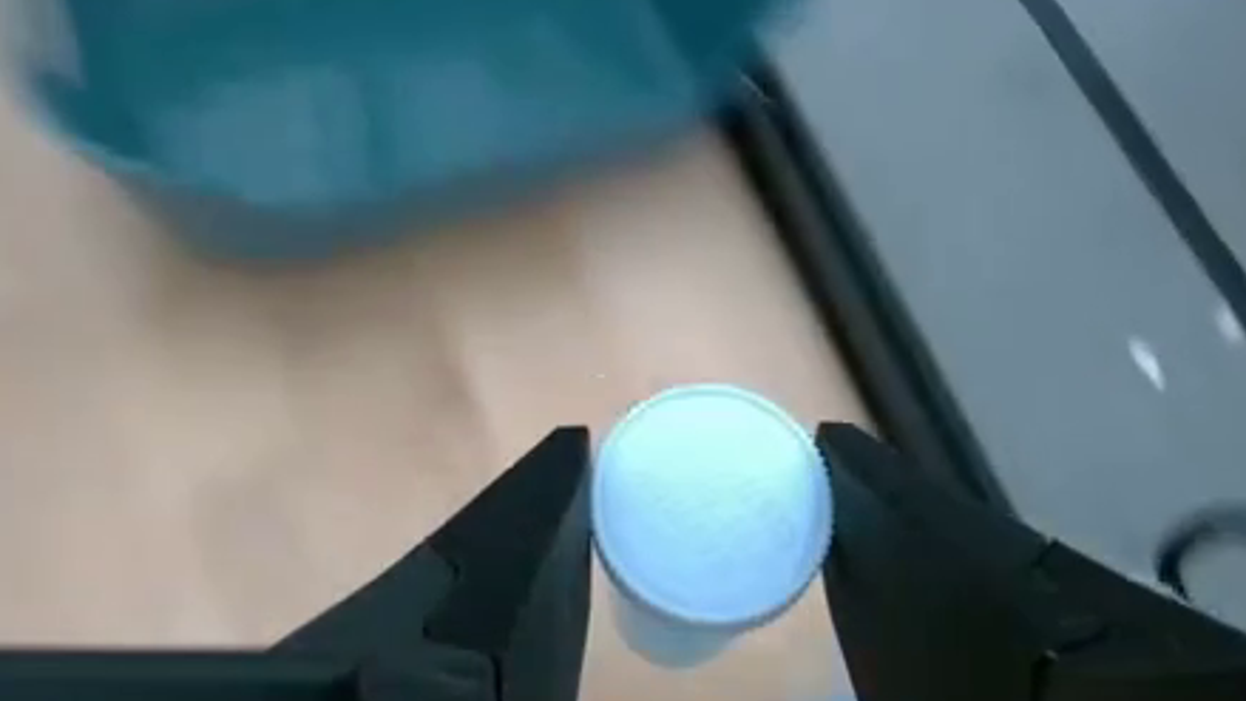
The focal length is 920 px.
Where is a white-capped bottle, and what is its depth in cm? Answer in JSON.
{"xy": [710, 506], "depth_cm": 9.7}
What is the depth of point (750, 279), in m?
0.30
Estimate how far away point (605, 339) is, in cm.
28.2
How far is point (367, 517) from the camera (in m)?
0.25
